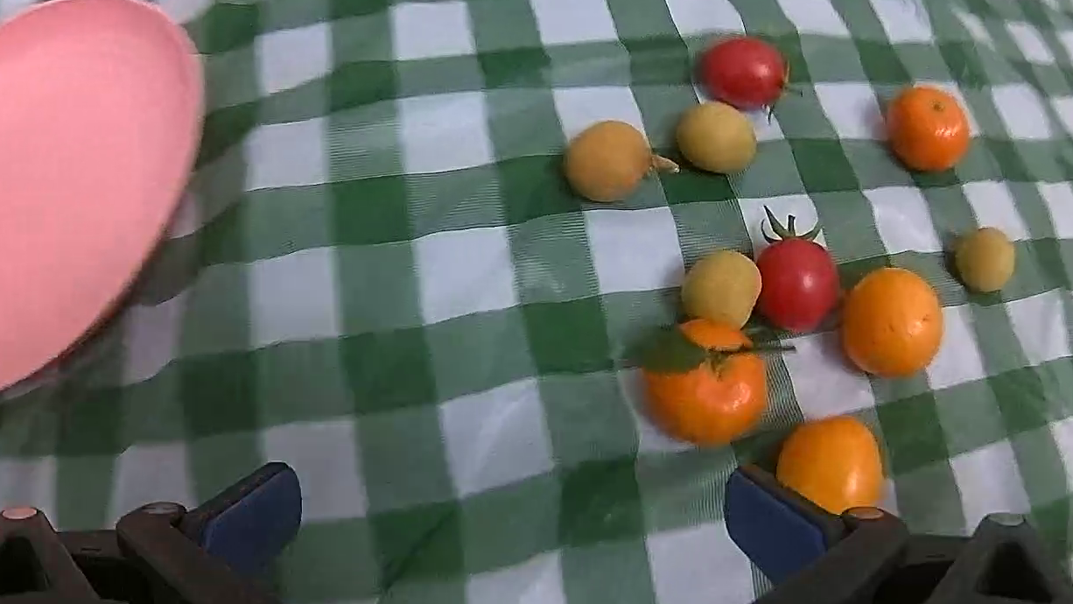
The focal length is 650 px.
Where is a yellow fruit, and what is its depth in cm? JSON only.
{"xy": [720, 288], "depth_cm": 20.3}
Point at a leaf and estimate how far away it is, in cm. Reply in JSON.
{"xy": [662, 351], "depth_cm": 19.7}
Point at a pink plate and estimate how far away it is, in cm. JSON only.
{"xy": [25, 189], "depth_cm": 22.5}
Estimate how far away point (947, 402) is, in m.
0.21
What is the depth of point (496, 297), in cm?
21.7
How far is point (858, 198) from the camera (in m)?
0.24
